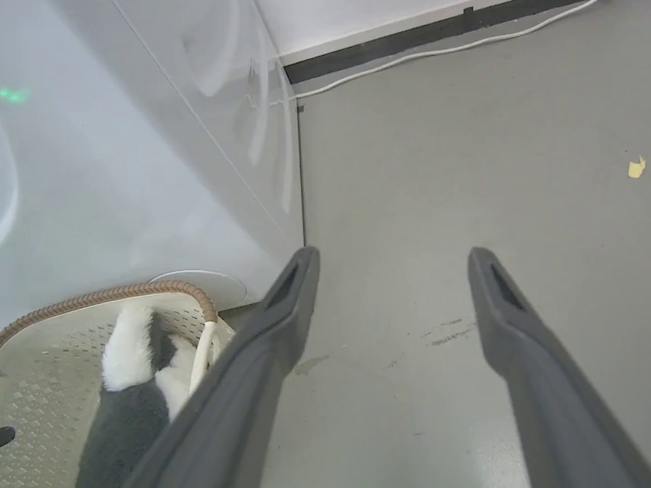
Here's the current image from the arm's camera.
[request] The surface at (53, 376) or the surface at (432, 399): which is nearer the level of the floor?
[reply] surface at (432, 399)
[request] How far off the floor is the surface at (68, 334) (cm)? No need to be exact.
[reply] 11
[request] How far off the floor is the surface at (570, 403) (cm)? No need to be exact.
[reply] 38
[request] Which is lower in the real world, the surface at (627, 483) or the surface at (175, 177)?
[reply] surface at (175, 177)
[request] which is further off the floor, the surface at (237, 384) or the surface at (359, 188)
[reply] surface at (237, 384)
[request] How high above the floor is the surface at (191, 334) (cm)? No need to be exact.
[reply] 7
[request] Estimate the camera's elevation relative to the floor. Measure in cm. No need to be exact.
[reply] 46
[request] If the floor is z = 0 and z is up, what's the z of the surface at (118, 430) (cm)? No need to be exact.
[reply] 14
